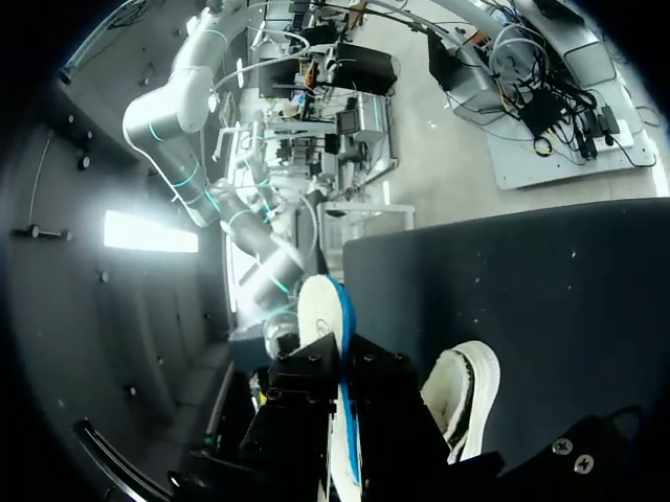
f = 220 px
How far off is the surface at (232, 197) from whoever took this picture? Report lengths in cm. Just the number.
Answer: 52.5
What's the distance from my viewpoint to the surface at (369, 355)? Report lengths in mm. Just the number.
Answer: 87
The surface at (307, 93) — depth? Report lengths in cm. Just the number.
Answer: 169.6
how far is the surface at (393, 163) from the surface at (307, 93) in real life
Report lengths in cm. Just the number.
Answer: 110.9
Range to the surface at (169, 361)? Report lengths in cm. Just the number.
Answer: 243.5
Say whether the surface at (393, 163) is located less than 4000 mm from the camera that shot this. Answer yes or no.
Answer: Yes.
